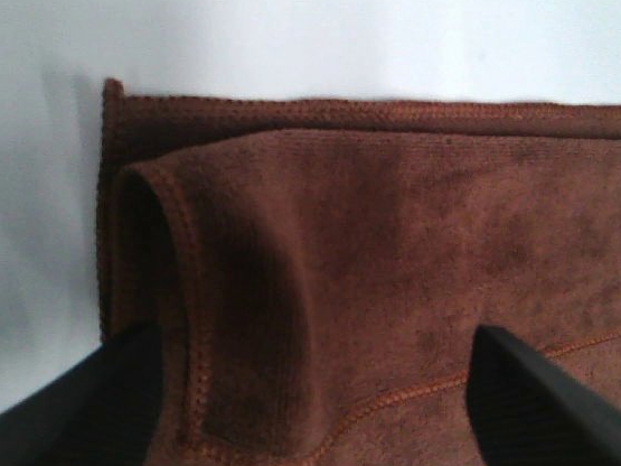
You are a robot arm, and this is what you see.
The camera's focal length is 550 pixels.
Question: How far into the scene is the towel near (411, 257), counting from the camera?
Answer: 182 millimeters.

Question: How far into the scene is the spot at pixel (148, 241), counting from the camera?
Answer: 135 millimeters.

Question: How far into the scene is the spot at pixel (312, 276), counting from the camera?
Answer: 161 millimeters.

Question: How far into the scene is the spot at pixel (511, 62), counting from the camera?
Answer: 189 millimeters.

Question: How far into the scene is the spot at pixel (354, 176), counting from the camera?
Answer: 167 millimeters.

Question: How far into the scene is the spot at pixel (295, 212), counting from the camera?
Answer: 152 millimeters.

